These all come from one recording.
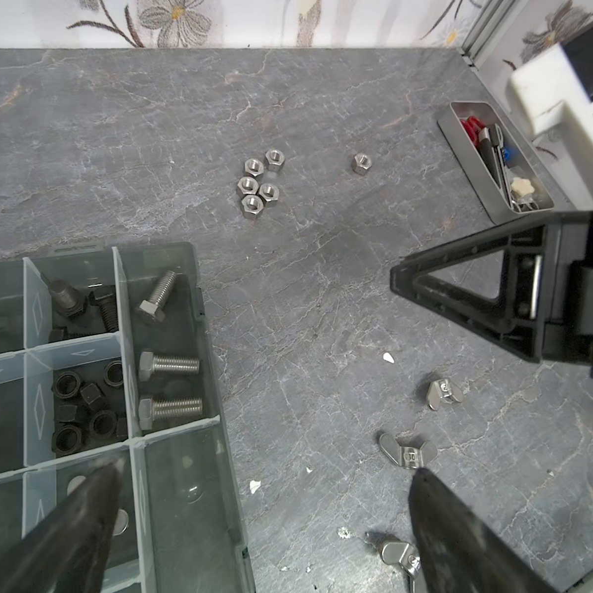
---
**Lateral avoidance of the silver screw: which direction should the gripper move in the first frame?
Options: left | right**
right

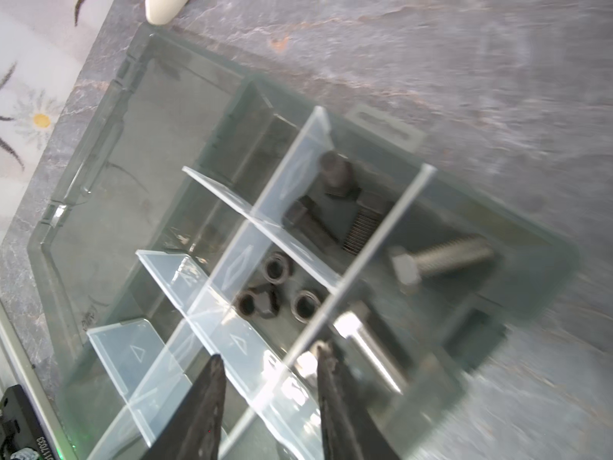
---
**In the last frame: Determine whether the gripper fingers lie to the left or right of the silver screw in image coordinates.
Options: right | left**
left

